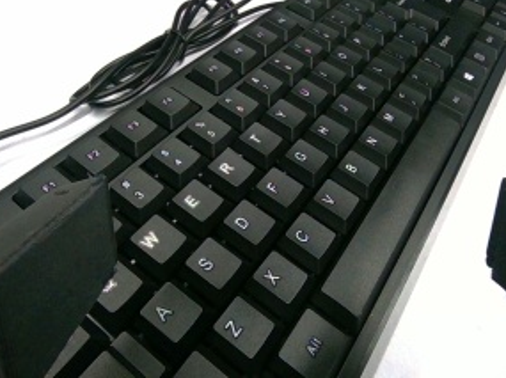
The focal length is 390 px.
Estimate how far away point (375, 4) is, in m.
0.238
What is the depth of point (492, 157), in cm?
19.5
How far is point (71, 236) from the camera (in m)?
0.072
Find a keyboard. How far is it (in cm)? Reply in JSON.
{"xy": [277, 164], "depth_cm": 15.4}
